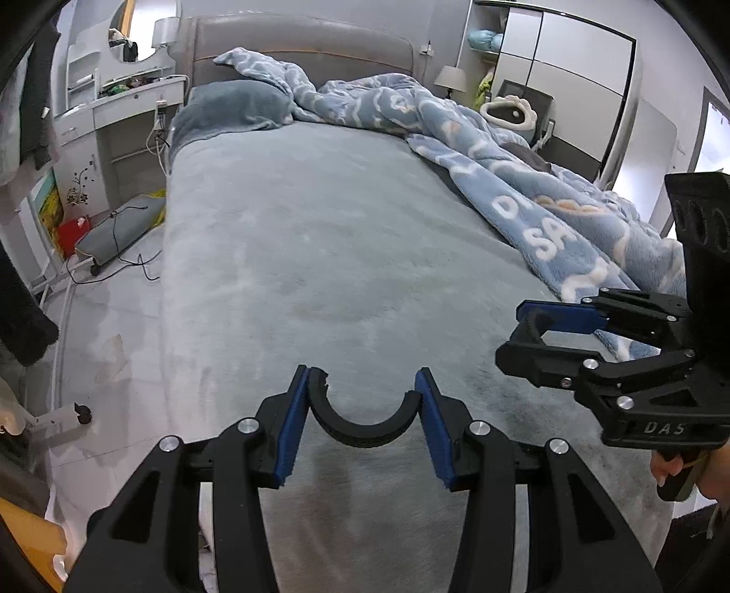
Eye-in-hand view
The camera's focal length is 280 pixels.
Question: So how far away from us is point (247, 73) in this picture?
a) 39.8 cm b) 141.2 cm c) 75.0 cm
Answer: c) 75.0 cm

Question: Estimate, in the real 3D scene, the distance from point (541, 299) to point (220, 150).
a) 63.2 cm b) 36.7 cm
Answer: a) 63.2 cm

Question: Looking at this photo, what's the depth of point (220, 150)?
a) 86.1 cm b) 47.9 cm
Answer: b) 47.9 cm

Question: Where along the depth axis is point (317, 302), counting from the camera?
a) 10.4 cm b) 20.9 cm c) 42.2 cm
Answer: b) 20.9 cm

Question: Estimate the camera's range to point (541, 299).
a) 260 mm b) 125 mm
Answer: a) 260 mm

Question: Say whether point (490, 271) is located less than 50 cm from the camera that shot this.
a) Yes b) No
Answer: a) Yes

